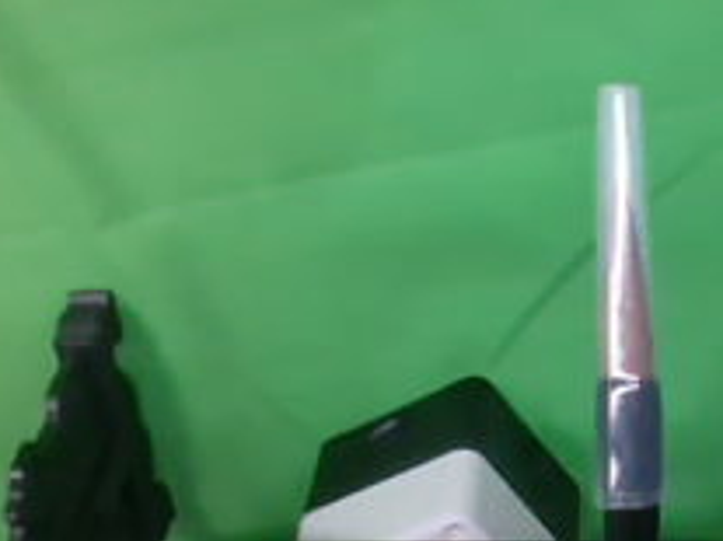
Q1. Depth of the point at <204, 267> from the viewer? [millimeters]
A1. 530

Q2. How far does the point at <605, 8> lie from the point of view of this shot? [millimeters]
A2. 451

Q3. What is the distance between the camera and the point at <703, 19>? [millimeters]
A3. 448

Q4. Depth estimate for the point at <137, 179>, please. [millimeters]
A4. 512

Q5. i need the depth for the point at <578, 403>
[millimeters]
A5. 547

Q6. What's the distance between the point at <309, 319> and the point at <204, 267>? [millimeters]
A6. 38

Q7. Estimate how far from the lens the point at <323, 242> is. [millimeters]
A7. 518

